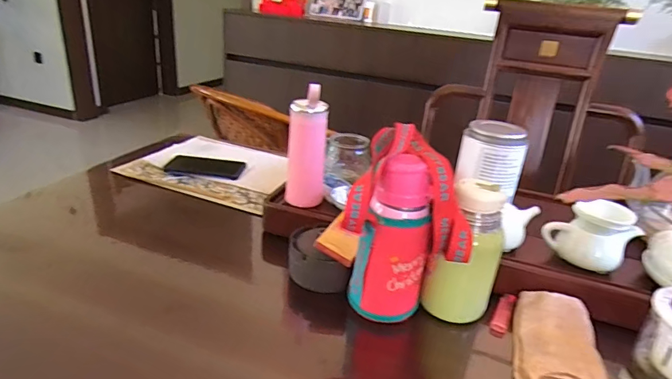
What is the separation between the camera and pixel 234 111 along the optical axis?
52.96 inches

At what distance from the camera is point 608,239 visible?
1.952ft

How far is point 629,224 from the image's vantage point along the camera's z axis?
1.931ft

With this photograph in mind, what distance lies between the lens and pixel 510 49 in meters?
1.221

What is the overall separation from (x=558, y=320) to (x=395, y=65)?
1.825m

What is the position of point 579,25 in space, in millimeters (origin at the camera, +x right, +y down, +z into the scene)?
(666, -448, 1163)

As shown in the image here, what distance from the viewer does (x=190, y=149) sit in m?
1.114

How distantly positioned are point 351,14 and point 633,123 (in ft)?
5.117

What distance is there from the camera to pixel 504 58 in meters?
1.234

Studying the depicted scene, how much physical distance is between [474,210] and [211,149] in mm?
843

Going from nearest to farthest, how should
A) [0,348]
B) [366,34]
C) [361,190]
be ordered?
[361,190] → [0,348] → [366,34]

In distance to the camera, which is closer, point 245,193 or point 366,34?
point 245,193

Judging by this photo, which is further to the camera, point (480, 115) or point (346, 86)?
point (346, 86)

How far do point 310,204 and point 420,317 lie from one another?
0.261m

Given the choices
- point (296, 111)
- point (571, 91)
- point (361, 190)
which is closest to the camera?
point (361, 190)

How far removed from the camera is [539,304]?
0.573m

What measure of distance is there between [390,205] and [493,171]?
265 mm

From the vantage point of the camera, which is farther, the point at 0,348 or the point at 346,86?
the point at 346,86

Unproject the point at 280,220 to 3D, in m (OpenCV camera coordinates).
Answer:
(-0.096, 0.053, 0.729)

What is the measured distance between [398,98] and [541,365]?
6.431ft

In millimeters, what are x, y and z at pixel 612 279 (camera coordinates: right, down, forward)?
(405, 131, 623)

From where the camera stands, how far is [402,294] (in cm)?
55.8

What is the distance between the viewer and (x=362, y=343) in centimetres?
60.4
